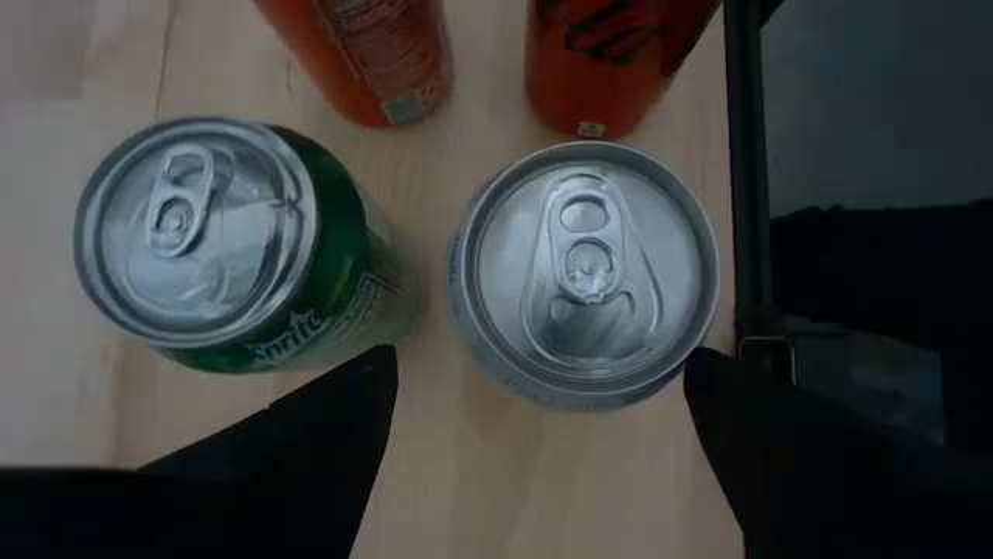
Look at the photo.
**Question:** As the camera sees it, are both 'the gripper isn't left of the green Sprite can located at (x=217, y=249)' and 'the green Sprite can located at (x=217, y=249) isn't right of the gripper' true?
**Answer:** yes

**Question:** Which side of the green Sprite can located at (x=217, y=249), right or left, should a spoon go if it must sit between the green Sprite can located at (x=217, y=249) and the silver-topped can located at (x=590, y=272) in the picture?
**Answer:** right

